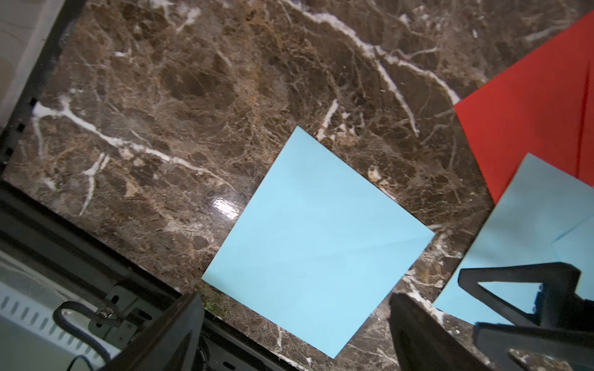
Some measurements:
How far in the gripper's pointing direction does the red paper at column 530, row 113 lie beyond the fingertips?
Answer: 6.0 inches
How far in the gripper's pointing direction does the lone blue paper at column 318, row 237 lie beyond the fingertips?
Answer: 4.5 inches
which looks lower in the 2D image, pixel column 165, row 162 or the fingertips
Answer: The fingertips
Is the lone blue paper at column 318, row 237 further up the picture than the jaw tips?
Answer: Yes
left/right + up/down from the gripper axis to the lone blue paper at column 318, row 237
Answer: 1.0 inches to the right and 2.4 inches down
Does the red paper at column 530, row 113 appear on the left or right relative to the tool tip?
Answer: Right
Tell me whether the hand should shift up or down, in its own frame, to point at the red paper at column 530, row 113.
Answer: Up
